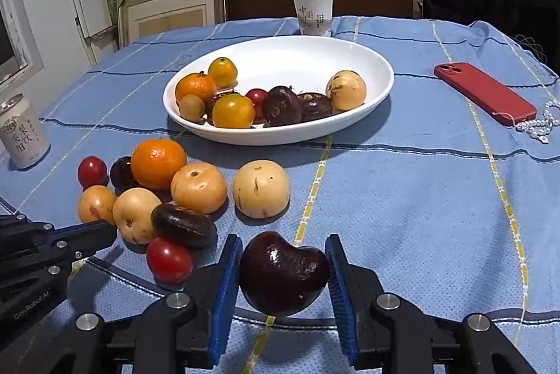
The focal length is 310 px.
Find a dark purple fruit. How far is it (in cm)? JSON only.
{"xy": [281, 279], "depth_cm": 9.8}
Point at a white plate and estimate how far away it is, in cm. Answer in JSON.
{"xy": [300, 62], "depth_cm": 40.5}
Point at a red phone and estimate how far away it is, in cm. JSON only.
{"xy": [505, 105], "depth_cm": 28.9}
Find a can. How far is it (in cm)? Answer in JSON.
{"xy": [31, 139], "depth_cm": 30.2}
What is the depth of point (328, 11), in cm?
47.2
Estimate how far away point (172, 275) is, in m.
0.17
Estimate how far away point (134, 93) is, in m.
0.42
